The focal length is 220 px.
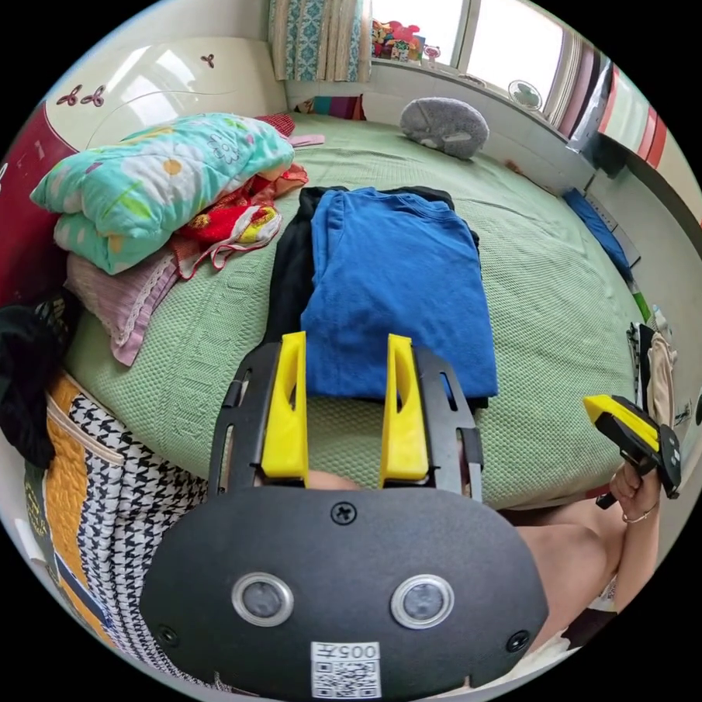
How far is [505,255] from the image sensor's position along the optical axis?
34.5cm

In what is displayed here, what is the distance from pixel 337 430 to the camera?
212 mm

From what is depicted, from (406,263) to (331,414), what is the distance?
0.182 meters

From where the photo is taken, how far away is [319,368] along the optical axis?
187 mm

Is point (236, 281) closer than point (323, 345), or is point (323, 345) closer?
point (323, 345)

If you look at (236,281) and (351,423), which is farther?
(236,281)

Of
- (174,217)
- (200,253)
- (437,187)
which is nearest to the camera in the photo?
(174,217)

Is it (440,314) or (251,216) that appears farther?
(251,216)

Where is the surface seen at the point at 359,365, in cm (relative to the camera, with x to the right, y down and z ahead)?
(0.8, 1.3, 19.4)

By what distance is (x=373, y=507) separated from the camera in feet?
0.157

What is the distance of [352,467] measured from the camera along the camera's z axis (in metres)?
0.202

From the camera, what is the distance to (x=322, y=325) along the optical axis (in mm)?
188

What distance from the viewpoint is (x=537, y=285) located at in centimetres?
32.7

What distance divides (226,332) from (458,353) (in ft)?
0.885

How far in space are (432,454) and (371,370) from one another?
0.130m

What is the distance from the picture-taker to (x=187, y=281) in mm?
257

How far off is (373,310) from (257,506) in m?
0.177

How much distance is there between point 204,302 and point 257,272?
8.4 cm

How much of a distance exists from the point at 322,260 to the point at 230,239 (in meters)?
0.178

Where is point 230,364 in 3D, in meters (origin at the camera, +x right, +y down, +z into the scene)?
(-0.135, 0.016, 0.223)

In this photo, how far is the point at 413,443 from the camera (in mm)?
70

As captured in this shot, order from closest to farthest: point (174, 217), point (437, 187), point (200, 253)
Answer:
point (174, 217), point (200, 253), point (437, 187)

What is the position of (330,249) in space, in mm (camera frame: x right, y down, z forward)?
(-21, -106, 213)
